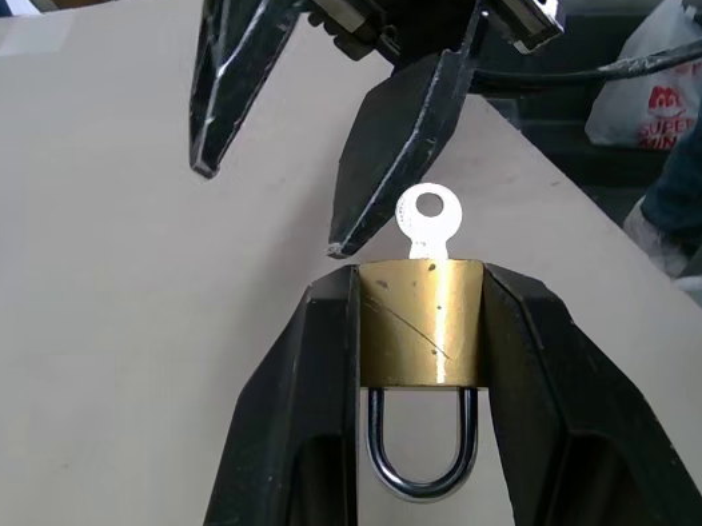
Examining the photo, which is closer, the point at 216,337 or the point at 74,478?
the point at 74,478

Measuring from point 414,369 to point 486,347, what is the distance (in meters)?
0.01

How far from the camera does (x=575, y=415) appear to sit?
6.0 cm

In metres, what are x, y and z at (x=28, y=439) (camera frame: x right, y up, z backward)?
(-0.114, -0.063, -0.188)

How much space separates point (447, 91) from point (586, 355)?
0.07m

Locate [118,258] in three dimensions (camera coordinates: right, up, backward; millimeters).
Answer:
(-112, 2, -256)

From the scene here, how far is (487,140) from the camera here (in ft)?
1.01

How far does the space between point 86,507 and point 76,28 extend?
0.49 metres

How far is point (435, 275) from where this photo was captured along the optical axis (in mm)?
88

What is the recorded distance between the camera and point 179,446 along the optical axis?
0.18m

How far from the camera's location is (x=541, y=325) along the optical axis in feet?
0.24

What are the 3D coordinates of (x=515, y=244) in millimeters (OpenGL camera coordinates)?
(78, 8, -242)

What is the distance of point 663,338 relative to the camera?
0.20 metres

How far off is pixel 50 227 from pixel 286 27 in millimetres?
240

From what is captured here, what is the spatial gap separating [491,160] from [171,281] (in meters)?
0.18

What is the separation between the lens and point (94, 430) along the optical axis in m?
0.19

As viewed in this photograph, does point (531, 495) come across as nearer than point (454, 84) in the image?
Yes

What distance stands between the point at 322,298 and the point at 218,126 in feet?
0.11

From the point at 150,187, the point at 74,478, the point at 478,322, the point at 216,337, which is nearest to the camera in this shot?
the point at 478,322

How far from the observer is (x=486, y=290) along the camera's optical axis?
9.0 cm

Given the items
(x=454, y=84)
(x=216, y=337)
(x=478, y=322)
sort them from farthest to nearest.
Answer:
(x=216, y=337) → (x=454, y=84) → (x=478, y=322)

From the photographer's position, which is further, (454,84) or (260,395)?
(454,84)

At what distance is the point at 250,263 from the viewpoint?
0.808 feet
